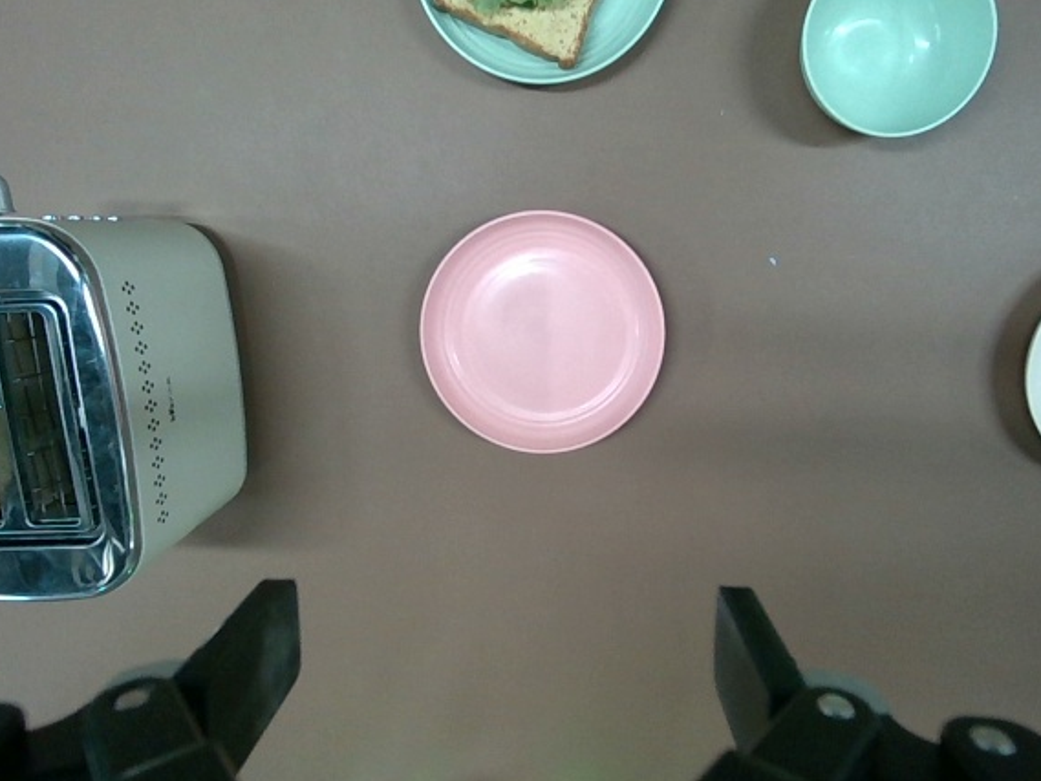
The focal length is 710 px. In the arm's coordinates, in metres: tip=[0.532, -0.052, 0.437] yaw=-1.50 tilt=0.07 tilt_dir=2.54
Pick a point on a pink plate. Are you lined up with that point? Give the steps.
Pink plate: at (540, 313)
Spot straight below the gripper: (563, 357)
Error right in the image ~ -0.018 m
Error up in the image ~ 0.036 m
Image right, in the arm's axes = (cos(yaw), sin(yaw)) = (cos(-1.50), sin(-1.50)) = (0.071, -0.997)
Image up, in the arm's axes = (-sin(yaw), cos(yaw)) = (0.997, 0.071)
Move = error right * image right + error up * image up = -0.018 * (0.071, -0.997) + 0.036 * (0.997, 0.071) = (0.035, 0.021) m
Goal = tip + move = (0.532, -0.052) + (0.035, 0.021) = (0.567, -0.031) m
Distance to move = sqrt(0.035**2 + 0.021**2) = 0.041 m
Lined up (within 0.02 m)? 0.041 >= 0.02, so no
